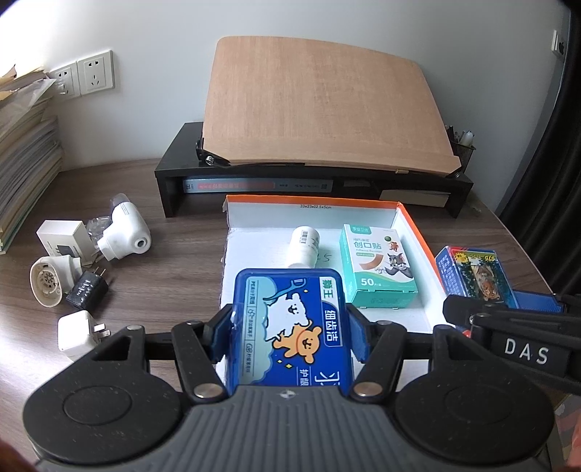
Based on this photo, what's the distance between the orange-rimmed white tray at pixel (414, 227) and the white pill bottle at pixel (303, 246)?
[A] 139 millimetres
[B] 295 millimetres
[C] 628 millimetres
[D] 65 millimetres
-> [A] 139 millimetres
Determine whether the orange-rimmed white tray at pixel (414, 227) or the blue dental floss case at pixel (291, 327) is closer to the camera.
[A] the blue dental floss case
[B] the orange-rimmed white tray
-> [A] the blue dental floss case
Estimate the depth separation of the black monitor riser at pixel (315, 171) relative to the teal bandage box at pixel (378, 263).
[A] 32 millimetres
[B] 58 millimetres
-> [B] 58 millimetres
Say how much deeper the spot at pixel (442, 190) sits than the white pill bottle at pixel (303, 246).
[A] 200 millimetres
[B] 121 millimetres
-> [B] 121 millimetres
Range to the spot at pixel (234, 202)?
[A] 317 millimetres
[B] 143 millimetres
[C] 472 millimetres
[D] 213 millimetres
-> [A] 317 millimetres
